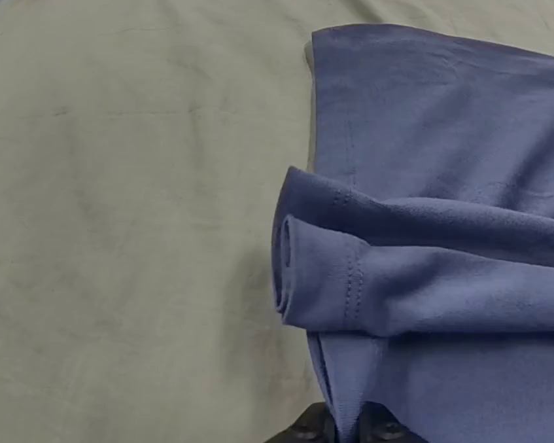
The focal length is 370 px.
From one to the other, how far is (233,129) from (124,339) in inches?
5.23

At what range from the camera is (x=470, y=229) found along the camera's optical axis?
0.491 ft

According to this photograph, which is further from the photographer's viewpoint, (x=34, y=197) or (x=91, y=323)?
(x=34, y=197)

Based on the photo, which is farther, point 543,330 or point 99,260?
point 99,260

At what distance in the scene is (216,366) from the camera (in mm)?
148

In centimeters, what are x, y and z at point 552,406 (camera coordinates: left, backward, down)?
(-11.5, -11.5, 8.0)

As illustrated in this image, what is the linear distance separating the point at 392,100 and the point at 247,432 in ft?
0.65

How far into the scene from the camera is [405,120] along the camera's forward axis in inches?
8.08

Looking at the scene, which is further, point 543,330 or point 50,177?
point 50,177

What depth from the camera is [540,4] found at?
12.20 inches

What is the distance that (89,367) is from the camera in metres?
0.16

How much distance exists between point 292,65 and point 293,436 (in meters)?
0.24

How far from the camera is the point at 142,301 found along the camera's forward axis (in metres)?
0.17

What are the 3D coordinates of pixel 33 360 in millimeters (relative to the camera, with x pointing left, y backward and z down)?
(131, -162, 68)

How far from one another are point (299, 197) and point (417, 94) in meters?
0.12

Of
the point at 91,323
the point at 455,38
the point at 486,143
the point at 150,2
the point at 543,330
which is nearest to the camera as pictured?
the point at 543,330

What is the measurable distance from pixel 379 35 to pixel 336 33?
0.03 metres

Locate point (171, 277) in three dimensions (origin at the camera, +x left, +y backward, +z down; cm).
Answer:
(5.1, -17.4, 2.6)

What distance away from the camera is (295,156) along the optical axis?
0.667 ft

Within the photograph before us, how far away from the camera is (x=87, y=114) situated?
0.26m

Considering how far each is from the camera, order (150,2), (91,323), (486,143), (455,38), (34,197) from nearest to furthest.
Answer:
(91,323) < (486,143) < (34,197) < (455,38) < (150,2)

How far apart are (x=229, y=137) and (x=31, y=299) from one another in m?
0.15

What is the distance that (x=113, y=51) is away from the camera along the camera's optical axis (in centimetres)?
31.2
